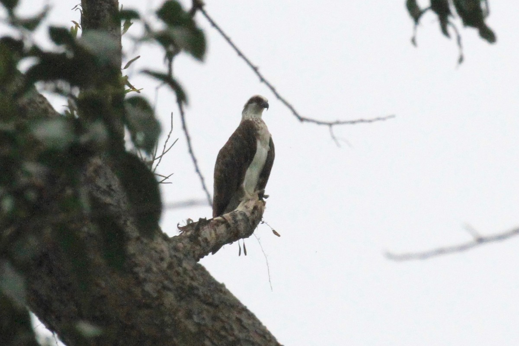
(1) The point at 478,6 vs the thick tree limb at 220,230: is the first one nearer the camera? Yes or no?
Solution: Yes.
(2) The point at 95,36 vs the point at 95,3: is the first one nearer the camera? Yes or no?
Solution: Yes.
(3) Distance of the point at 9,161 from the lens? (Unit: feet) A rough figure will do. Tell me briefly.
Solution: The point at 9,161 appears at a camera distance of 8 ft.
